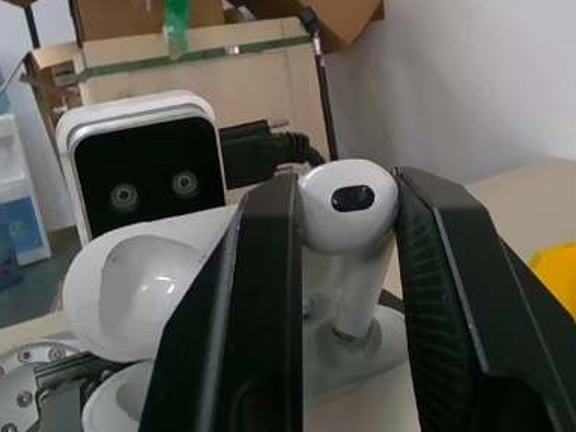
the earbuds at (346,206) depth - 0.09 metres.
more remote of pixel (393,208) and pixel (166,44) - Pixel (166,44).
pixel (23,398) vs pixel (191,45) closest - Pixel (23,398).
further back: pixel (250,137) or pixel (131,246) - Pixel (250,137).
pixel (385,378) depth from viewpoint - 0.10 metres.
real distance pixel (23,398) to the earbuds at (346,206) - 0.19 metres.
